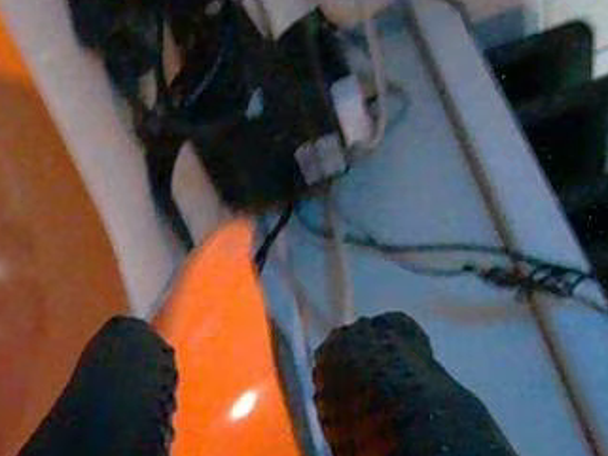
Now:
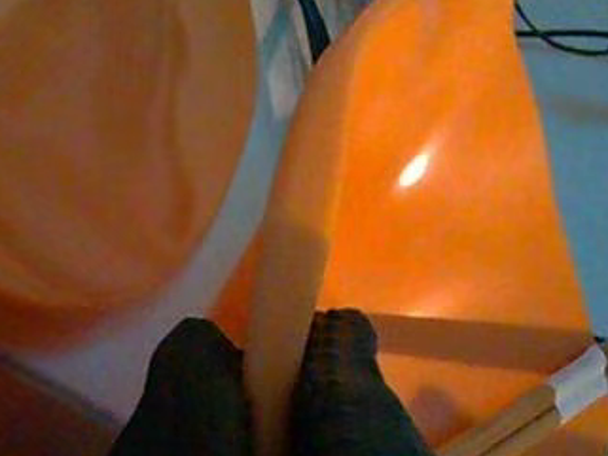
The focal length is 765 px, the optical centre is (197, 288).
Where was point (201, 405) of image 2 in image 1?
on the gripper
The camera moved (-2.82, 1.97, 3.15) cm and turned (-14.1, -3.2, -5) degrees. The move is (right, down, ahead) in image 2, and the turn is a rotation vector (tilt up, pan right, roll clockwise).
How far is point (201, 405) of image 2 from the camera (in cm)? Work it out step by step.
Match in image 1: it moves with the camera, so can't triangulate
Depth by eye: about 7.2 cm
